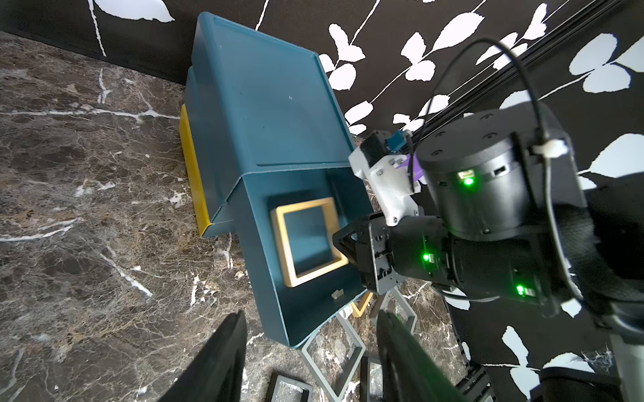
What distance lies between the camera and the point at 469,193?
12.9 cm

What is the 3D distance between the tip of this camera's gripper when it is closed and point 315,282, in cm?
20.3

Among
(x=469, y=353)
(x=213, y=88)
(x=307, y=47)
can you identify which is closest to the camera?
(x=213, y=88)

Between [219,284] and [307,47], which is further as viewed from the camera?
[307,47]

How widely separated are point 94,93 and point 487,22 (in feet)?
2.625

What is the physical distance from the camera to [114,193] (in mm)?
337

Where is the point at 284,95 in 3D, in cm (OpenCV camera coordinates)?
(-4.1, -12.1, 29.2)

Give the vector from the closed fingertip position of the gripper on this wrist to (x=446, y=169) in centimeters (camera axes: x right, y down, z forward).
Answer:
(7.4, -6.4, 3.3)

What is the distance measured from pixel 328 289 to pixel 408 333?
0.752 ft

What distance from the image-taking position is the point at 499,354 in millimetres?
644

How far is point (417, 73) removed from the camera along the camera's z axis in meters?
0.610

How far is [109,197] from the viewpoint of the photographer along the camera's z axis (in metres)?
0.331

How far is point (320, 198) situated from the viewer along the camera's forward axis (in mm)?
347

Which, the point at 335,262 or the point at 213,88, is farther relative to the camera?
the point at 335,262

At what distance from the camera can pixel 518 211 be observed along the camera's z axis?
125 mm

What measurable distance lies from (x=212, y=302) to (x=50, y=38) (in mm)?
481

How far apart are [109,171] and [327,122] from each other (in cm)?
33.8

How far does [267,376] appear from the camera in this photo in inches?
14.00

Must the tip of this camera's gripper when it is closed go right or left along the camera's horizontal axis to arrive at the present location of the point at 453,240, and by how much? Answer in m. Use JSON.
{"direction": "right", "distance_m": 0.098}

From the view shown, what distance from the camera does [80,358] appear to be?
0.259 m

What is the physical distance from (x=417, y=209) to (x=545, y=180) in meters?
0.109

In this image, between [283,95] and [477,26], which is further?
[477,26]

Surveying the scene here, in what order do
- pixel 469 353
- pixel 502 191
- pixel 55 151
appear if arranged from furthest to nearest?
pixel 469 353
pixel 55 151
pixel 502 191

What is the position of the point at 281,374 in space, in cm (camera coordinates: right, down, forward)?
(-5.6, 27.4, 36.7)

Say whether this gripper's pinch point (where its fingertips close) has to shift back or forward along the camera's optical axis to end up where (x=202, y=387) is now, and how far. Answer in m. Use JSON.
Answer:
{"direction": "back", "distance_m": 0.042}

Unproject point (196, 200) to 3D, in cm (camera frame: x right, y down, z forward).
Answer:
(-19.3, 0.9, 36.3)

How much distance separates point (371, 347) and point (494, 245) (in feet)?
1.443
